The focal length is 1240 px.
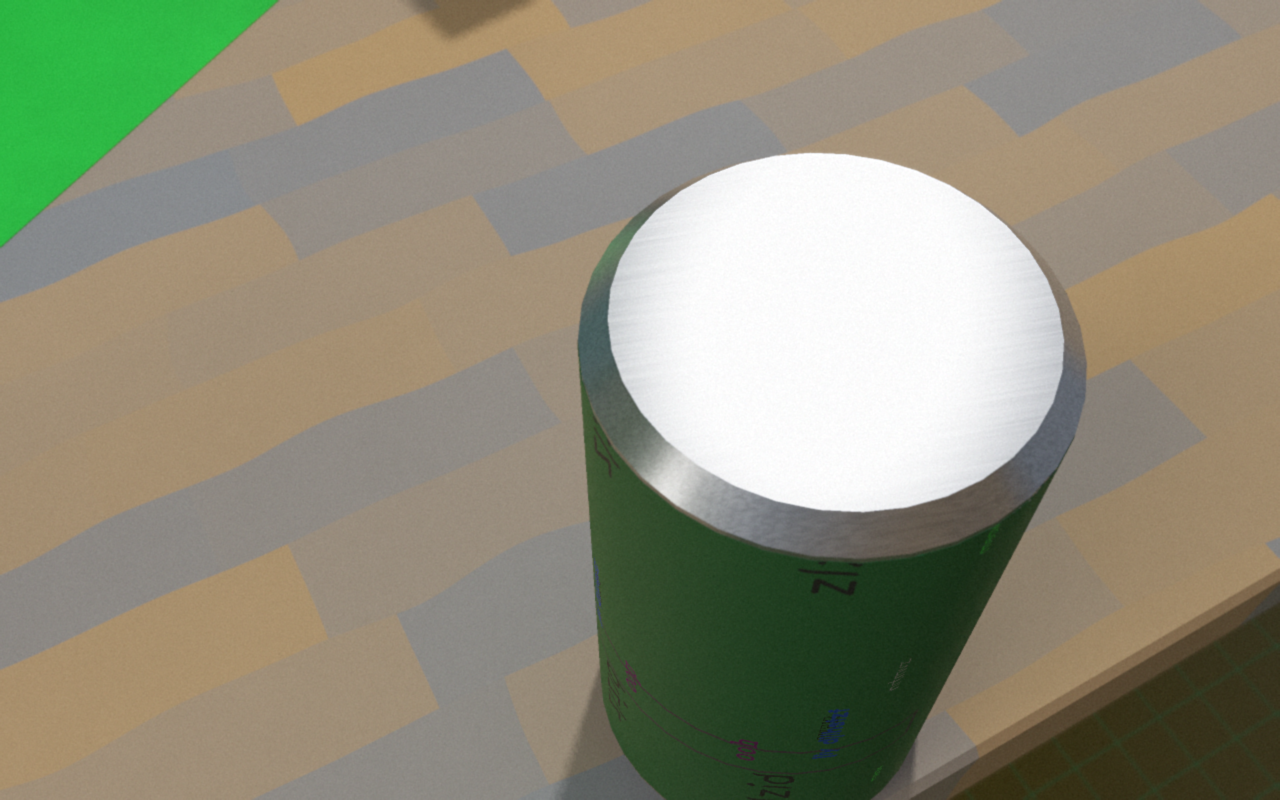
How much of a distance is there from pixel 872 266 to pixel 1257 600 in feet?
0.56

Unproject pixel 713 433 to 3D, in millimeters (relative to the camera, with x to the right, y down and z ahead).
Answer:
(9, 4, 149)

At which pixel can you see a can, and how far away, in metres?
[809,464], 0.147 metres

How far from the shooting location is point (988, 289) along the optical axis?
0.531 feet

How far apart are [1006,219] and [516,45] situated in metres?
0.15

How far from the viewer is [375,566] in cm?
27.5

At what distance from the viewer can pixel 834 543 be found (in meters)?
0.14

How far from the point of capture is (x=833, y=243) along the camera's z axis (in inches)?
6.55

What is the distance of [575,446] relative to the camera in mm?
293

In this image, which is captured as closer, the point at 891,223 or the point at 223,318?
the point at 891,223

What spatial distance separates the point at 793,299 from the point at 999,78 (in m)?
0.24

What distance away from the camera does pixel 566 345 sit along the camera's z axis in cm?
31.0

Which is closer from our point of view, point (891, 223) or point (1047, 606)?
point (891, 223)

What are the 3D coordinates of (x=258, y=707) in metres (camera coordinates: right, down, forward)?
(-0.079, 0.063, 0.257)

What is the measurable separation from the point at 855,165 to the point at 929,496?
5.4cm

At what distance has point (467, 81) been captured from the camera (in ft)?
1.20

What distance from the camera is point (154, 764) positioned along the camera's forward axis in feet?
0.82

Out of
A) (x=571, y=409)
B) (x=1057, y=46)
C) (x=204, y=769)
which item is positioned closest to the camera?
(x=204, y=769)
